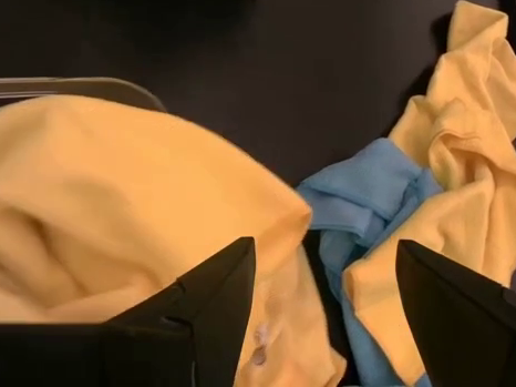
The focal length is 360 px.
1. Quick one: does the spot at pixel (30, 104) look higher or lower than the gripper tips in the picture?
higher
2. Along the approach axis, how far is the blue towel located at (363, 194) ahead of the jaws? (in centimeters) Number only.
19.9
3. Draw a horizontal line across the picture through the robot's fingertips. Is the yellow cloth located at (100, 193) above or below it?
above
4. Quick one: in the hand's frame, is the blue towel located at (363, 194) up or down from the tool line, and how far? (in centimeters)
down 5.9
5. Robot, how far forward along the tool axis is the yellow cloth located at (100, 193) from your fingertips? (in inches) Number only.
1.8
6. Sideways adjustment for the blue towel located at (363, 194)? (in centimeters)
right 4.9
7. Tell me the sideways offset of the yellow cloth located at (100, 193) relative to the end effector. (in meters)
left 0.094
